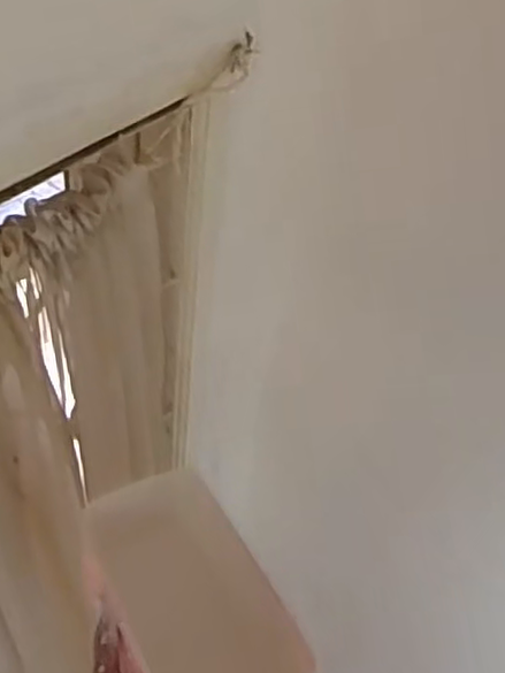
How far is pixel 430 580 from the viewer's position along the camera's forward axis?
98.6 centimetres

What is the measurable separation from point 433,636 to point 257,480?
0.295 m

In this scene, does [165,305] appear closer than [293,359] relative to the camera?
Yes

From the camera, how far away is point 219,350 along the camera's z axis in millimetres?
1061

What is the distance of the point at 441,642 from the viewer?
1.002 meters

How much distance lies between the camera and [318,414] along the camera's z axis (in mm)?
1024

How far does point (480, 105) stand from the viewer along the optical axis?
23.46 inches

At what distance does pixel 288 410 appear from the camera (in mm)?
1065

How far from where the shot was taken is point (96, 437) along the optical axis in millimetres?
682

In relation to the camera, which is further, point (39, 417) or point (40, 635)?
point (40, 635)

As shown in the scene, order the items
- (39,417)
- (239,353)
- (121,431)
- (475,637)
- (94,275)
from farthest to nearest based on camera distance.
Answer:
(239,353)
(475,637)
(121,431)
(39,417)
(94,275)

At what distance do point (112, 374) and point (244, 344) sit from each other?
0.409 metres

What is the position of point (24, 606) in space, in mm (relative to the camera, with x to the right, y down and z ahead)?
(-200, 235, 704)

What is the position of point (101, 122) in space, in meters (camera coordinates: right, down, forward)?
(-0.106, -0.151, 0.532)

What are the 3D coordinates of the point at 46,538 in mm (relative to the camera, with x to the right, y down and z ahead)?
(-186, 180, 717)

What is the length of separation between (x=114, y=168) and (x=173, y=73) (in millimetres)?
88

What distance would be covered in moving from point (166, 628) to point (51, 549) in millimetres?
150

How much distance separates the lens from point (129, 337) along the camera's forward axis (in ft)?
2.102

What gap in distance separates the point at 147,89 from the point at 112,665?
41.0cm

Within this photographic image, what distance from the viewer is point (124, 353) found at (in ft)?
2.106

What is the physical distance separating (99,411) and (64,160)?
0.227 metres

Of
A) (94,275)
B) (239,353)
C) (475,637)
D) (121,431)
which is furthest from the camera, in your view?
(239,353)

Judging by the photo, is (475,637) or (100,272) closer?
(100,272)
